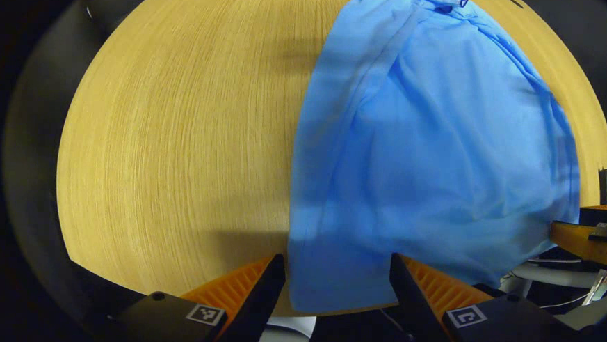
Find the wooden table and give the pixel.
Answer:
(172, 134)

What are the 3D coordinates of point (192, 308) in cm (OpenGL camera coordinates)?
(-5.3, -6.8, -7.1)

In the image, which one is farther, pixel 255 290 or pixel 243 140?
pixel 243 140

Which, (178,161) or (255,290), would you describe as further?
(178,161)

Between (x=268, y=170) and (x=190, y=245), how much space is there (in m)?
0.103

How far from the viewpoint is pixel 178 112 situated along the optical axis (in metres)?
0.180

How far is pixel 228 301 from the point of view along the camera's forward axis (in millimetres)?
87

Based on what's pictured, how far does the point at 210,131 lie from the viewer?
0.576 feet

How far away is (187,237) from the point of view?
6.58 inches

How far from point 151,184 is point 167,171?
2.6 cm

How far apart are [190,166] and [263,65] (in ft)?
0.389

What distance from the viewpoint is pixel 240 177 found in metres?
0.170

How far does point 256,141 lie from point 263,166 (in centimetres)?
2.4

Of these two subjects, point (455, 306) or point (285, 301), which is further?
point (285, 301)

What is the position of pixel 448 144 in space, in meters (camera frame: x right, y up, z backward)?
(0.117, 0.025, -0.151)

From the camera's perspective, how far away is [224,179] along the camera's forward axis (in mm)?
171

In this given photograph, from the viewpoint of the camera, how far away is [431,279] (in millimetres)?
93

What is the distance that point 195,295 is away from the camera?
90 millimetres

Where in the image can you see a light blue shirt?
(429, 148)
